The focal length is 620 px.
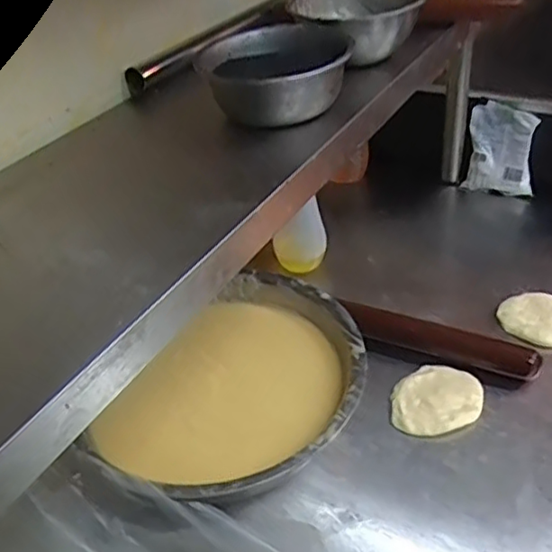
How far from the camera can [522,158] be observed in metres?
1.022

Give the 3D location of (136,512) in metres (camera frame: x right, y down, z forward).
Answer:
(-0.124, 0.211, 0.549)

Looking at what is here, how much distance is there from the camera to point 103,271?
535 mm

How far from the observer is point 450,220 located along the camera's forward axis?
3.820 feet

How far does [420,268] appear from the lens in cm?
94.6

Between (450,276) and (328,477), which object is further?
(450,276)

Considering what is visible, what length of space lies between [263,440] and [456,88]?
0.689 meters

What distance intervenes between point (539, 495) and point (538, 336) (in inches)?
9.02

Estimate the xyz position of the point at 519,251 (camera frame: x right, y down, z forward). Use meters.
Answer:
(0.398, -0.040, 1.019)

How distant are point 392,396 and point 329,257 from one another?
0.912 feet

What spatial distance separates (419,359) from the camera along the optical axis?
75.8cm

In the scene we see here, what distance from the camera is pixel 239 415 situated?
65.9 centimetres

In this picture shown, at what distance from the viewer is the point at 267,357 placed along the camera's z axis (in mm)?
714

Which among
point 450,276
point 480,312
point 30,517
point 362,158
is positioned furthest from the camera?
point 362,158

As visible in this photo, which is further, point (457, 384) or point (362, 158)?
point (362, 158)

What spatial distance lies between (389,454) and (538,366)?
8.06 inches

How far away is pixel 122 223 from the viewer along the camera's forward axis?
56.4cm

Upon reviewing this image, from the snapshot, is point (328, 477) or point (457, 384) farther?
point (457, 384)

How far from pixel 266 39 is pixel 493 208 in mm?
563

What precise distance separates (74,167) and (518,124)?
71.3 centimetres

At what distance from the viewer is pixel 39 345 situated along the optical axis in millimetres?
517

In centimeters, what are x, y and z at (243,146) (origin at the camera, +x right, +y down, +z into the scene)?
(-3.3, -13.2, 63.2)

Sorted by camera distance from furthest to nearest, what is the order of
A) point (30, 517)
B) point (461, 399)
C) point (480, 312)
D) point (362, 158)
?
point (362, 158) > point (480, 312) > point (461, 399) > point (30, 517)
